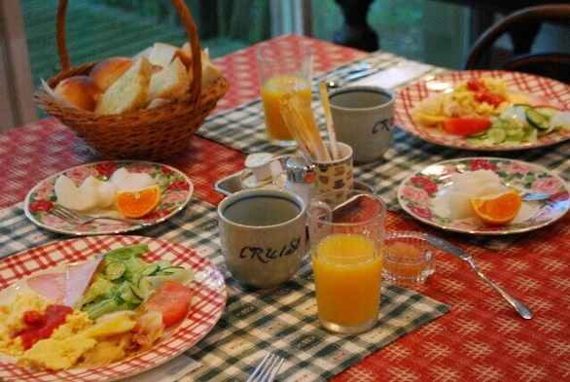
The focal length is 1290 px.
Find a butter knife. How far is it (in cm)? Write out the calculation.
Position in the image: (469, 260)
Edge pixels: (424, 233), (531, 316)
Size in pixels = √((531 − 424)² + (316 − 233)²) = 135 px
Physical size ≈ 12.4 cm
Distance from the camera = focal length × physical size ÷ size in pixels = 1290 × 12.4 ÷ 135 = 118.5 cm
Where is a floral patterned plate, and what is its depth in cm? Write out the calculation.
Position in the image: (103, 172)
Edge pixels: (23, 209), (193, 186)
Size in pixels = √((193 − 23)² + (209 − 186)²) = 172 px
Physical size ≈ 17.5 cm
Distance from the camera = focal length × physical size ÷ size in pixels = 1290 × 17.5 ÷ 172 = 131.2 cm
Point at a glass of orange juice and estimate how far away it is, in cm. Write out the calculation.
Position in the image: (347, 258)
Edge pixels: (345, 191), (349, 333)
Size in pixels = √((349 − 345)² + (333 − 191)²) = 142 px
Physical size ≈ 12.0 cm
Distance from the camera = focal length × physical size ÷ size in pixels = 1290 × 12.0 ÷ 142 = 109.0 cm
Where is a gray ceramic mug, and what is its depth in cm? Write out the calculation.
Position in the image: (263, 235)
Edge pixels: (261, 189), (265, 288)
Size in pixels = √((265 − 261)² + (288 − 189)²) = 99 px
Physical size ≈ 8.8 cm
Distance from the camera = focal length × physical size ÷ size in pixels = 1290 × 8.8 ÷ 99 = 114.7 cm
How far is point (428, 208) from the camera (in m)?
1.278
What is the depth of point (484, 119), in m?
1.446
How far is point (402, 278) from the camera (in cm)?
117.0
